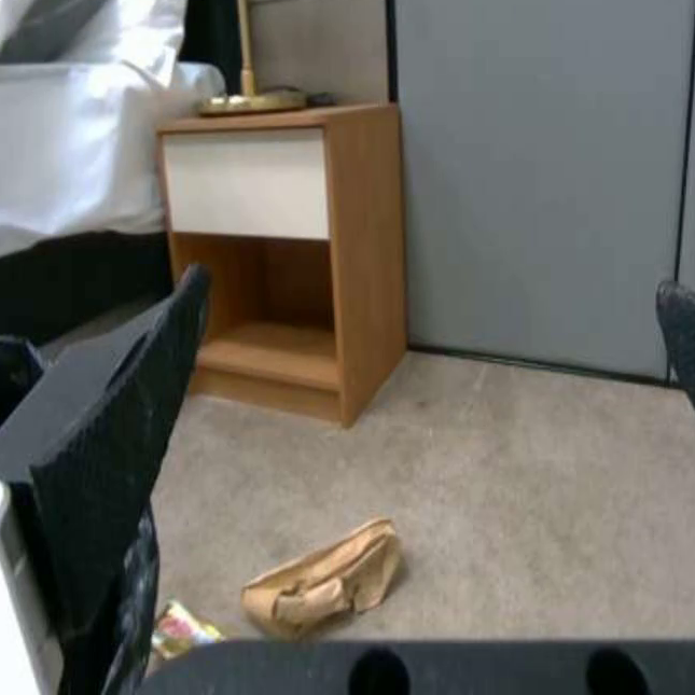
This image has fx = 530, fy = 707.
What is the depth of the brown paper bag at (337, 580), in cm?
59.6
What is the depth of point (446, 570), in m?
0.663
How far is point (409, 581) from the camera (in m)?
0.654
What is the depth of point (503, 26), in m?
1.017
